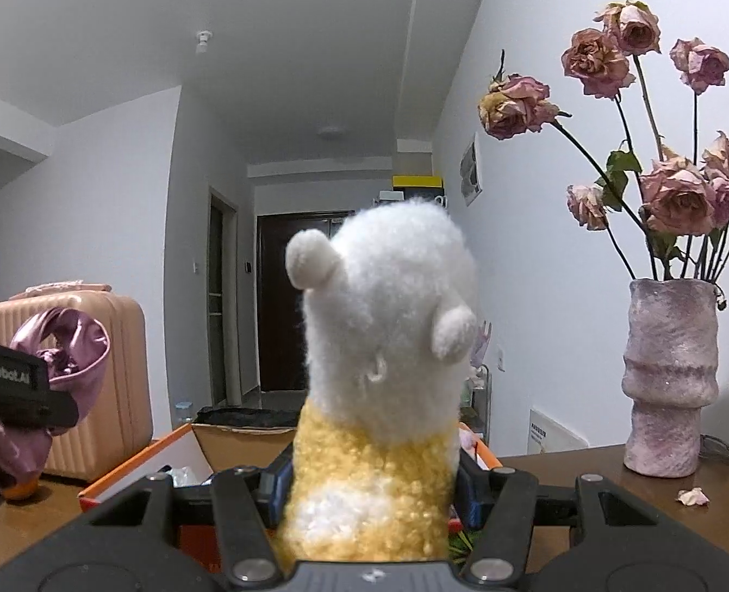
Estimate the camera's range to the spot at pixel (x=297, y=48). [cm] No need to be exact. 237 cm.
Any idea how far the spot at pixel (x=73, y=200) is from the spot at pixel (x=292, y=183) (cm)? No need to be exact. 272 cm.
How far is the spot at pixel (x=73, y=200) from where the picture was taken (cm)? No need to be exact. 256 cm.
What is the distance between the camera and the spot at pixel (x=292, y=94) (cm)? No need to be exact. 302 cm.
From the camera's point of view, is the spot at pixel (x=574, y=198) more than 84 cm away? No.
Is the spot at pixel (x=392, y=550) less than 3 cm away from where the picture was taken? No.
